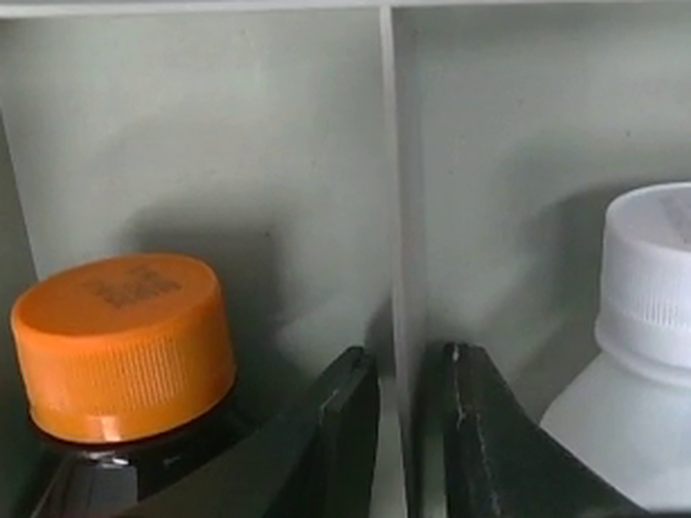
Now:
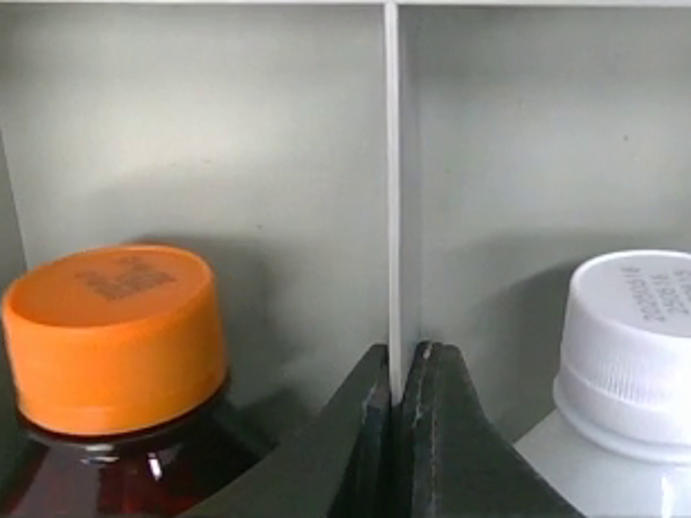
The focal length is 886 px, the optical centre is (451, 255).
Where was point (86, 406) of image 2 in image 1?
moved
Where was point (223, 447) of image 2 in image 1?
moved
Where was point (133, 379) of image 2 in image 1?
moved
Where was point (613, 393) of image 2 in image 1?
moved
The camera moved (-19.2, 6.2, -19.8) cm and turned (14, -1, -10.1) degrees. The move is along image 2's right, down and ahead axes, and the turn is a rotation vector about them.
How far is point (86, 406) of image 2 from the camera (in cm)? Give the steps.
Same point in image 1: it moved, so can't triangulate
Depth ~ 14.2 cm
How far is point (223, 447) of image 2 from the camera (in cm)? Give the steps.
Same point in image 1: it moved, so can't triangulate
Depth ~ 15.5 cm
